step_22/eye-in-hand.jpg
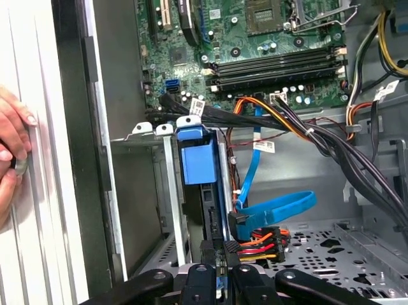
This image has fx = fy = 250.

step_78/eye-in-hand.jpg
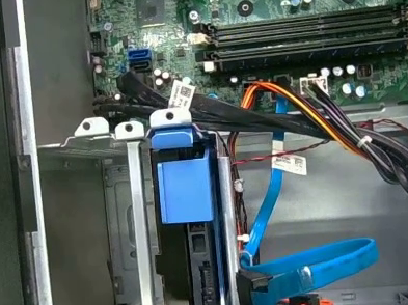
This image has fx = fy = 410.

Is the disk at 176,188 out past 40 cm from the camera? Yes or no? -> no
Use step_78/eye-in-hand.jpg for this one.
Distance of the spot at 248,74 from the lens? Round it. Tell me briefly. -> About 31 cm.
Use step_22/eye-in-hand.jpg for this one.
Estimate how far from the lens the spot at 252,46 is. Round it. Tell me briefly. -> About 31 cm from the camera.
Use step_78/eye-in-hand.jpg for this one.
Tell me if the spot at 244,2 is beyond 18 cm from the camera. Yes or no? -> yes
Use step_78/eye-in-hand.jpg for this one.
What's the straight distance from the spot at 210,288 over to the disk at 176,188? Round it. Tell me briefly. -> Around 5 cm.
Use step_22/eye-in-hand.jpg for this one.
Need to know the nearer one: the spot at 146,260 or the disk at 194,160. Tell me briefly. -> The disk at 194,160 is the nearer one.
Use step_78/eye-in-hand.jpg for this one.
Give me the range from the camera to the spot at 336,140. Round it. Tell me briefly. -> About 25 cm from the camera.
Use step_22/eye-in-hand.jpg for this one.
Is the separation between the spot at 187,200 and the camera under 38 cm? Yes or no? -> yes
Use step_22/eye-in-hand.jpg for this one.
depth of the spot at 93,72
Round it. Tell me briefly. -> It's 17 cm away.
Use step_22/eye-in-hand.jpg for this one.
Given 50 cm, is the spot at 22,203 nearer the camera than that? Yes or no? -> yes
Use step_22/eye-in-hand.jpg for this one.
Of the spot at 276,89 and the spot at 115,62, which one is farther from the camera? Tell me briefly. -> The spot at 276,89 is more distant.
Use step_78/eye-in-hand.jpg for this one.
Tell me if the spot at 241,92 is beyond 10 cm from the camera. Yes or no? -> yes
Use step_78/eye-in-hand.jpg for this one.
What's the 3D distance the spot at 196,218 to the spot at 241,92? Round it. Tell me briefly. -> Around 16 cm, point to point.
